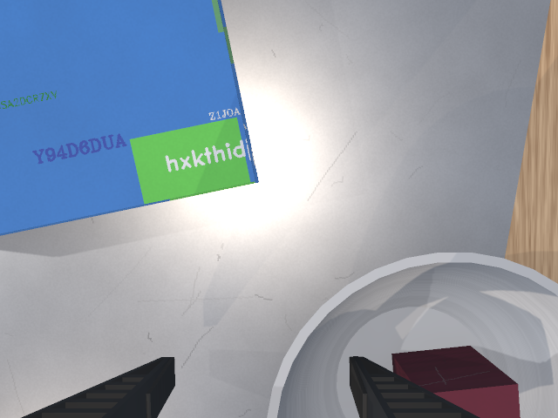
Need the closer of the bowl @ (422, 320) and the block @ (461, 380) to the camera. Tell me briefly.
The block sits closer.
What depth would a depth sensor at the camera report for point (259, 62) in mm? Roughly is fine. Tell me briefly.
I'd say 146 mm.
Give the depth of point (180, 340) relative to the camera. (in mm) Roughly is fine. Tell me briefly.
Estimated at 151 mm.
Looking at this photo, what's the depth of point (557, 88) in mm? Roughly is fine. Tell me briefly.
Point (557, 88) sits about 148 mm away.
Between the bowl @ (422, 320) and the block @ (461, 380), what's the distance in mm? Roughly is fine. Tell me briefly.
Roughly 27 mm.
